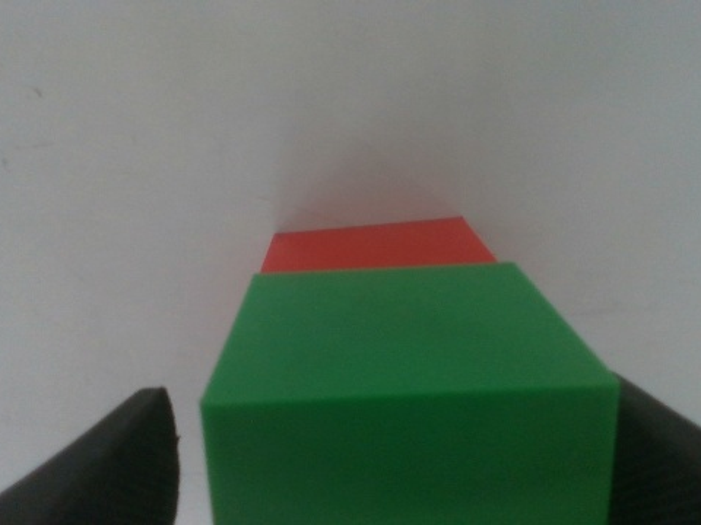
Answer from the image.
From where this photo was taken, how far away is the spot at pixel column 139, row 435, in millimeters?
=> 101 mm.
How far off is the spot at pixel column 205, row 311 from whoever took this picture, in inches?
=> 7.0 in.
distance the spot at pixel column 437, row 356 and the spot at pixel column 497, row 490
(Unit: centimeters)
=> 1.9 cm.
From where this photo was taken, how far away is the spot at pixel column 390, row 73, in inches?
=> 6.3 in.
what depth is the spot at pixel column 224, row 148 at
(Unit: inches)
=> 6.5 in.
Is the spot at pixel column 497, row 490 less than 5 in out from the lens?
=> Yes.
